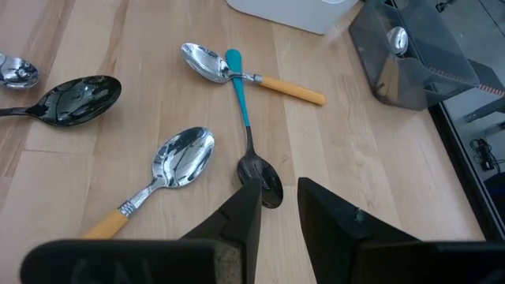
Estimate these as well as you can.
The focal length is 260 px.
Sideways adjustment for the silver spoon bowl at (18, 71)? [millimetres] 197 to the left
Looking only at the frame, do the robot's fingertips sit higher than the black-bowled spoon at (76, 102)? no
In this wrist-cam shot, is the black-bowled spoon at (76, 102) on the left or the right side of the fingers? left
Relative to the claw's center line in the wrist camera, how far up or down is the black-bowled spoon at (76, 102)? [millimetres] 16 up
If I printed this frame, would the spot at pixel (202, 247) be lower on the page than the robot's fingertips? yes
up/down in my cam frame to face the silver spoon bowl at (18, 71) up
